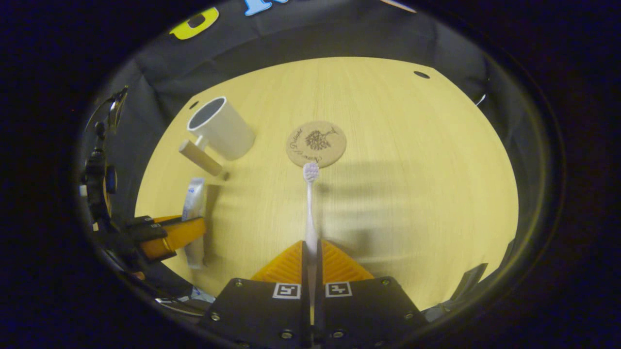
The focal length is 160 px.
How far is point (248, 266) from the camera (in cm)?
17.7
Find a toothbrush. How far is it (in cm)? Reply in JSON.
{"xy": [311, 167], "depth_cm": 16.3}
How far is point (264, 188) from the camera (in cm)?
22.4
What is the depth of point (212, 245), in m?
0.200
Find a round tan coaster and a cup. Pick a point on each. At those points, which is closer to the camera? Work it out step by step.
Round tan coaster: at (316, 141), depth ≈ 23.8 cm
Cup: at (220, 130), depth ≈ 19.2 cm
Depths: 19.2 < 23.8
Closer: cup
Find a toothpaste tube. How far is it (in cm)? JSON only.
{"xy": [195, 198], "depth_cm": 18.0}
